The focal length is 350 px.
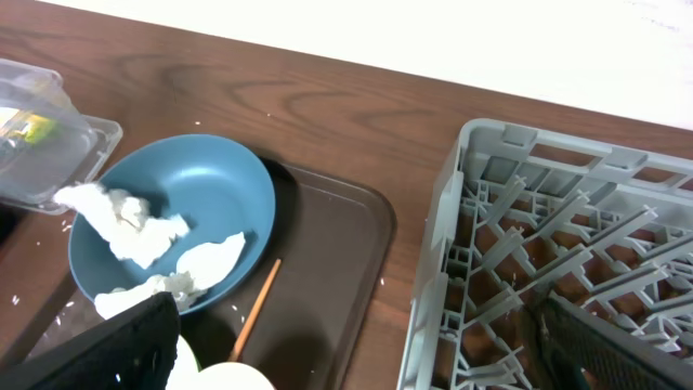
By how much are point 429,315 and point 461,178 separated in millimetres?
122

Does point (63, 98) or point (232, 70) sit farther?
point (232, 70)

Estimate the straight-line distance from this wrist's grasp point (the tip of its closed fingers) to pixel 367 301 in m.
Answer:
0.264

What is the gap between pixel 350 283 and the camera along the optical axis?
1.172 ft

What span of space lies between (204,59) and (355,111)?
25.8 centimetres

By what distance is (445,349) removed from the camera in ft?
1.039

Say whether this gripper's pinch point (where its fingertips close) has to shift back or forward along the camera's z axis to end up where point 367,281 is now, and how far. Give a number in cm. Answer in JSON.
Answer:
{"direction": "forward", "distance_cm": 26.2}

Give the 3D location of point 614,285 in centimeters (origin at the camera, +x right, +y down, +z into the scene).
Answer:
(23.9, 8.1, 30.6)

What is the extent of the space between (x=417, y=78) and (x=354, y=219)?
9.67 inches

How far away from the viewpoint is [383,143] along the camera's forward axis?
45.0cm

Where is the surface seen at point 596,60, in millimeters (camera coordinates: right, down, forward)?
(302, -159, 415)

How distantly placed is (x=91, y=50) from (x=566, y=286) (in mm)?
733

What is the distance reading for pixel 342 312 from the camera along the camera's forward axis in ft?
1.125

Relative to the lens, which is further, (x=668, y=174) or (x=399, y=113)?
(x=399, y=113)

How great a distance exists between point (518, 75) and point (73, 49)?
0.679 meters

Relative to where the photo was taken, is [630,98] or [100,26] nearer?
[630,98]

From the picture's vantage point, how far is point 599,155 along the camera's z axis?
319 mm

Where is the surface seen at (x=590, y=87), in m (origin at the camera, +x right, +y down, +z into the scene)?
(0.317, -0.136, 0.445)

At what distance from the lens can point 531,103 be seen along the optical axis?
0.480 metres

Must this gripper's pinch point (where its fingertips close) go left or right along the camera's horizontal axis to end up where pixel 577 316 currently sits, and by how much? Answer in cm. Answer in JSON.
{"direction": "right", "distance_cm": 5.1}

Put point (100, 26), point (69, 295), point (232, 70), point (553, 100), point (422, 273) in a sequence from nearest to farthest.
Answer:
point (422, 273) < point (69, 295) < point (553, 100) < point (232, 70) < point (100, 26)

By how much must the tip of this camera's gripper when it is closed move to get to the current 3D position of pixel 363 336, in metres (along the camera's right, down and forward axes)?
(0.019, 0.101, 0.238)

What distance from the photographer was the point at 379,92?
1.623 ft

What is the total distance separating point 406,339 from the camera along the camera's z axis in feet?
1.085

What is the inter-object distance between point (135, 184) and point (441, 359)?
1.181 ft

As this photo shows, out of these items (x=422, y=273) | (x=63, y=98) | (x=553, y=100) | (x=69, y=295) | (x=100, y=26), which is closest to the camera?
(x=422, y=273)

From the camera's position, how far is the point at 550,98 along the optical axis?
477 mm
